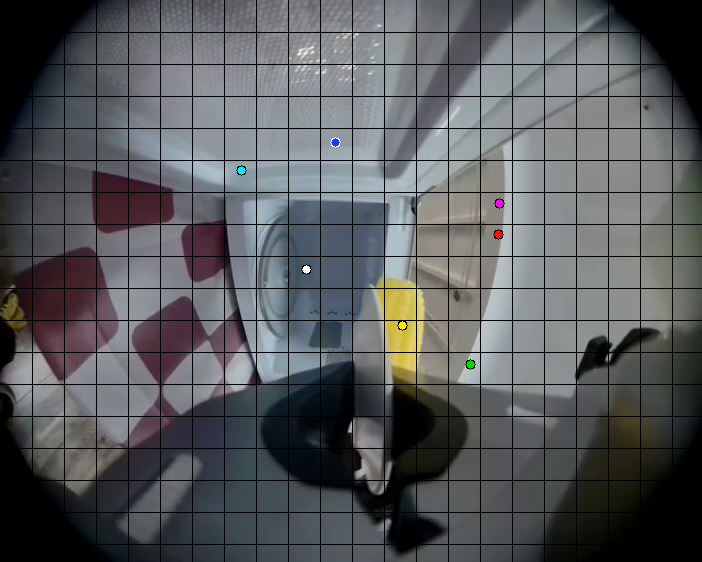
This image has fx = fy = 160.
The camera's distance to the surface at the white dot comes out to forty-five centimetres.
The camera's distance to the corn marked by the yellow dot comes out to twelve centimetres.
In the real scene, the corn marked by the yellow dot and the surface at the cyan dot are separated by nineteen centimetres, point to point.
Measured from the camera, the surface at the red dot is one hundred seven centimetres away.
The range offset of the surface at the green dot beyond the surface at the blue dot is one hundred thirty-four centimetres.
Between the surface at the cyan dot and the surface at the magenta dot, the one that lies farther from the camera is the surface at the magenta dot.
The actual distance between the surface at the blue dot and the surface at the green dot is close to two hundred seven centimetres.
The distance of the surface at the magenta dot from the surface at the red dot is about twenty-five centimetres.
